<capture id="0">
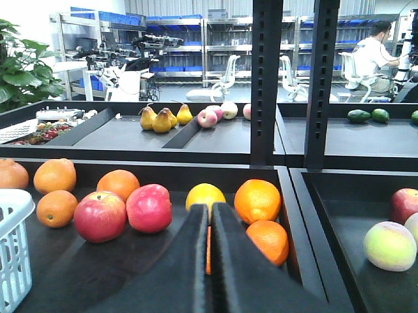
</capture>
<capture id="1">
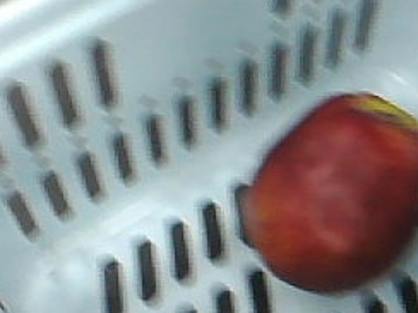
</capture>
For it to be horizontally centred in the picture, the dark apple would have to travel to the left.
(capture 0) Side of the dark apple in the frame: left.
